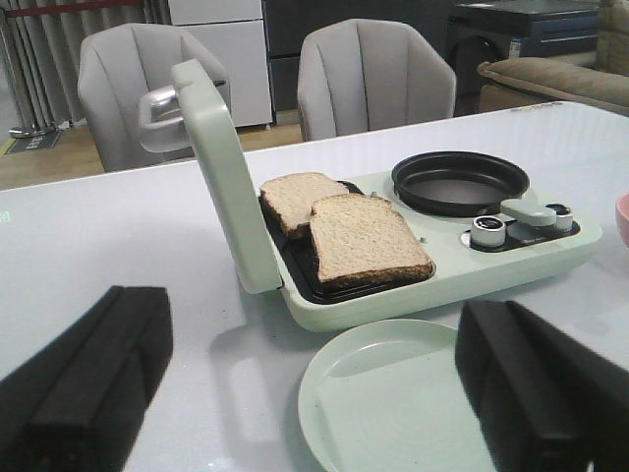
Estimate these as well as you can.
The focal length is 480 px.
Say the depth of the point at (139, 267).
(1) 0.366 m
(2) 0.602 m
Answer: (2)
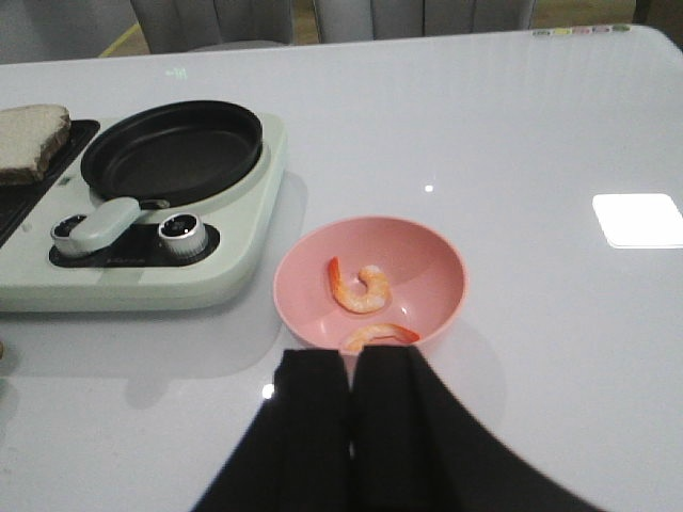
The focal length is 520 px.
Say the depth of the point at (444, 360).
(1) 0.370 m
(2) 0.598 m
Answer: (1)
